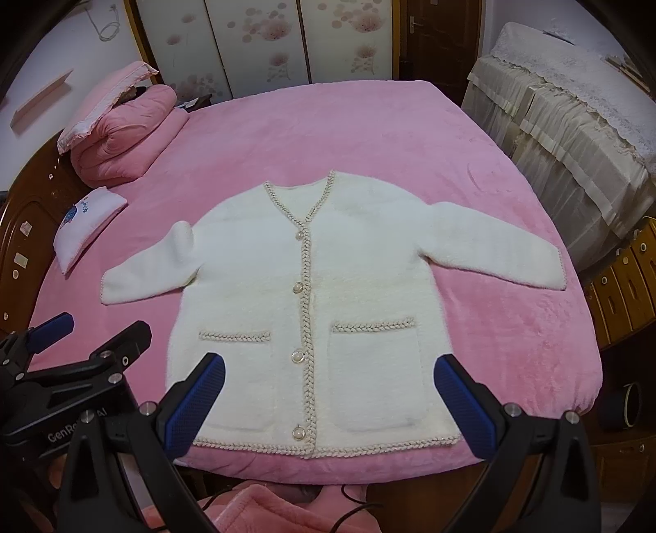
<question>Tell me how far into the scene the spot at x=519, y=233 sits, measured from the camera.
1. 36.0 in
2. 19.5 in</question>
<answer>2. 19.5 in</answer>
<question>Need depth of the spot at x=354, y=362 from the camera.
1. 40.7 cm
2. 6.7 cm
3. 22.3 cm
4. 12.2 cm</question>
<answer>1. 40.7 cm</answer>
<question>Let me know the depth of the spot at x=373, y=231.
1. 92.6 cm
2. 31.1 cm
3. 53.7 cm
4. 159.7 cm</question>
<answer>3. 53.7 cm</answer>
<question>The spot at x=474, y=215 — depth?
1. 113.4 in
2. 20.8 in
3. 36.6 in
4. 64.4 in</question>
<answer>2. 20.8 in</answer>
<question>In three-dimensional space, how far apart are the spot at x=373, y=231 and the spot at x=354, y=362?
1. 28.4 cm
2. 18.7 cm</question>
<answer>1. 28.4 cm</answer>
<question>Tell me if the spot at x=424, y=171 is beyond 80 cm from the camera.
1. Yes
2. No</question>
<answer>2. No</answer>
